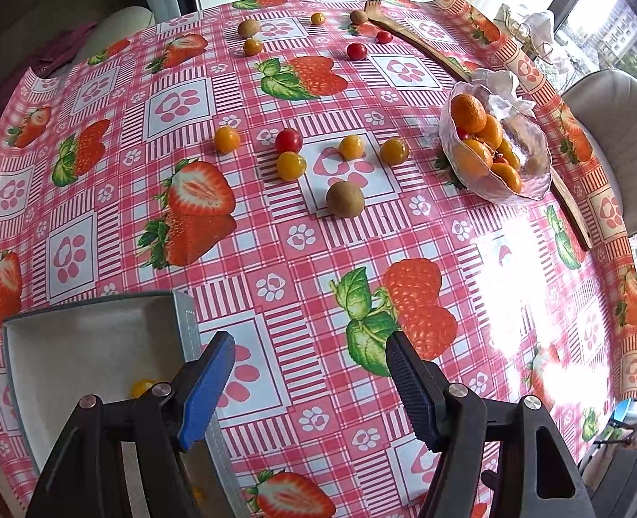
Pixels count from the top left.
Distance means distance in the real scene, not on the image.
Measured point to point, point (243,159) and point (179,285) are 0.11 m apart.
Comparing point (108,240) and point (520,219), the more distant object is point (520,219).
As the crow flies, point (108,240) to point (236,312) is 0.13 m.
